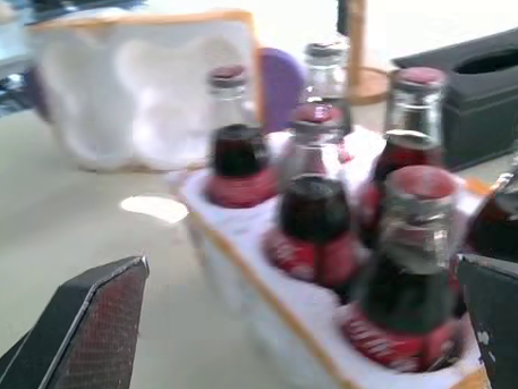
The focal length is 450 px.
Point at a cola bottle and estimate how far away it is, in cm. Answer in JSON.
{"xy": [313, 151], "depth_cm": 24.1}
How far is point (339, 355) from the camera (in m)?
0.221
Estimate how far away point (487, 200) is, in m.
0.231
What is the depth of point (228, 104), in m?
0.301
